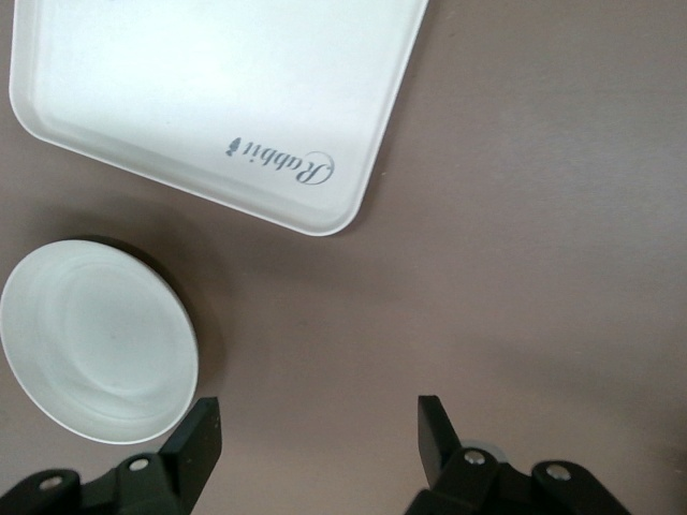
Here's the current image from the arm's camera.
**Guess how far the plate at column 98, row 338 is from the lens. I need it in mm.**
It's 395 mm away.

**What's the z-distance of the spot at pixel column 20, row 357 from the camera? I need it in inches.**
Looks like 15.4 in.

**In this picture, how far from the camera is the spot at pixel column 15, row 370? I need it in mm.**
Maybe 391 mm.

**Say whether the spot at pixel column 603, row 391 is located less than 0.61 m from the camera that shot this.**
Yes.

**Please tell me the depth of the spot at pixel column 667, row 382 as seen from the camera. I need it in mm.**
Close to 315 mm.

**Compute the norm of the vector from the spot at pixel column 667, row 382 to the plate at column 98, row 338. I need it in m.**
0.490 m

